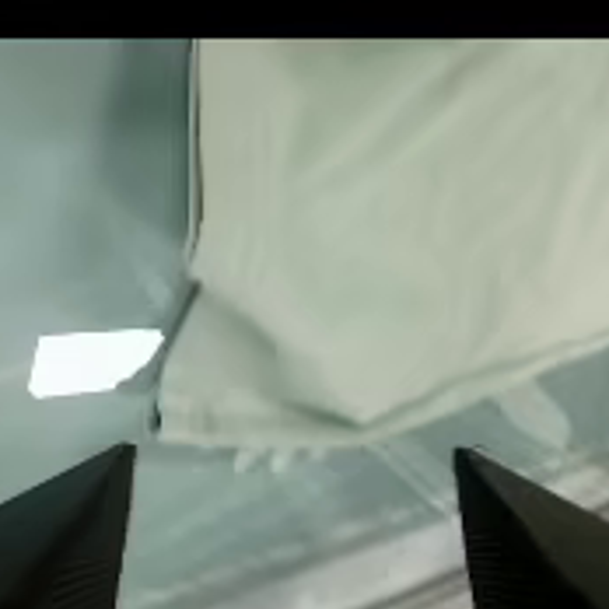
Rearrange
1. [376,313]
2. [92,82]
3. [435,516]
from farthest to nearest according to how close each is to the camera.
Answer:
[435,516]
[376,313]
[92,82]

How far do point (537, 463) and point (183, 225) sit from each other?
30.7 centimetres

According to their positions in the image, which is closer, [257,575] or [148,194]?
[148,194]

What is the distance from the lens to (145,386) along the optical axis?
0.838 feet

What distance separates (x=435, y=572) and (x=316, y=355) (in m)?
0.216

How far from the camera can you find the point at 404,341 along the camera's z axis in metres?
0.326

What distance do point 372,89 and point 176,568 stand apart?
7.25 inches

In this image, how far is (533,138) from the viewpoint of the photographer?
31.7cm

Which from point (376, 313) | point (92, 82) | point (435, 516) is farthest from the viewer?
point (435, 516)

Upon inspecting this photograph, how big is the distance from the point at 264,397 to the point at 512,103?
136 mm

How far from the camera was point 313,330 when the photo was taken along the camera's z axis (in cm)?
29.0

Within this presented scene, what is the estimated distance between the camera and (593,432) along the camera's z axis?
0.499 m

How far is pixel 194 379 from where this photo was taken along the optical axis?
0.870ft

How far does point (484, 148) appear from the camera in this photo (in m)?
0.303

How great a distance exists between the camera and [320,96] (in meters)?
0.246

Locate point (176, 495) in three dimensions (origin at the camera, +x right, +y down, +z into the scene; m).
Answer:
(-0.044, 0.066, 0.288)

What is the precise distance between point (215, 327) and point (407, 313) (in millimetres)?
89

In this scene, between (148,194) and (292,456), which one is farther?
(292,456)

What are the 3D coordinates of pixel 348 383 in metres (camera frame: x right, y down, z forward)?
(0.016, 0.030, 0.316)

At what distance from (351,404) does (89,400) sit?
0.114 m

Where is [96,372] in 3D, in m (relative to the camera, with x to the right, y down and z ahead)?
(-0.060, 0.020, 0.240)

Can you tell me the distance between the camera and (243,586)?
0.343 m

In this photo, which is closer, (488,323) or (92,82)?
(92,82)
